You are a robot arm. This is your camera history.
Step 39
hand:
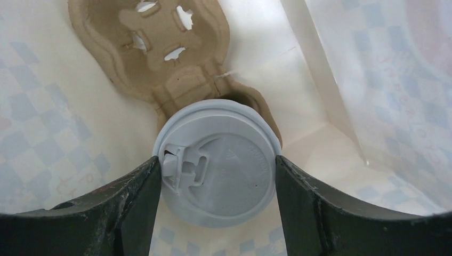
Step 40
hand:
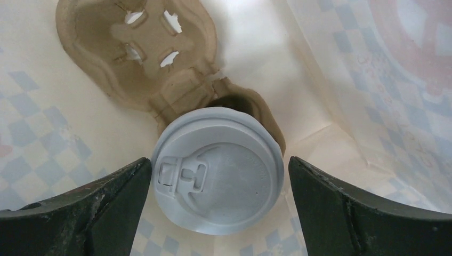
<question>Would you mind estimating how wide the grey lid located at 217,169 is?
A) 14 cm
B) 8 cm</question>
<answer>B) 8 cm</answer>
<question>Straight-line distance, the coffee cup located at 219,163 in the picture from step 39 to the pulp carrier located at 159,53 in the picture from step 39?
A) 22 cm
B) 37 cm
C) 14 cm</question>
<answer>C) 14 cm</answer>
